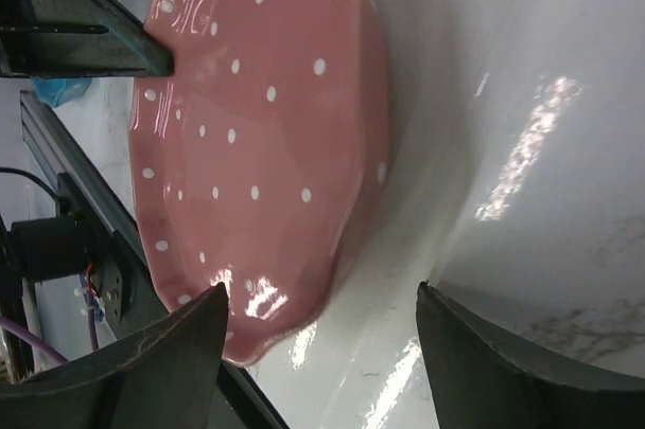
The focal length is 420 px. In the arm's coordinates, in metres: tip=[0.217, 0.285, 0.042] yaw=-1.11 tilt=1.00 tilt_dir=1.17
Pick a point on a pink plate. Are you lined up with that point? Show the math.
Pink plate: at (259, 146)
Where the gripper would land if it went straight down: (375, 278)
Error right in the picture ≈ -0.052 m
Error up in the picture ≈ 0.055 m
Picture right, in the arm's axes = (cos(yaw), sin(yaw)) = (cos(-1.11), sin(-1.11)) = (0.445, -0.896)
Picture up, in the arm's axes = (-sin(yaw), cos(yaw)) = (0.896, 0.445)
Move = error right * picture right + error up * picture up = -0.052 * (0.445, -0.896) + 0.055 * (0.896, 0.445) = (0.026, 0.071) m
Goal = tip + move = (0.217, 0.285) + (0.026, 0.071) = (0.243, 0.356) m
Distance to move = sqrt(0.026^2 + 0.071^2) = 0.076 m
Lined up (within 0.02 m)? 0.076 >= 0.02, so no
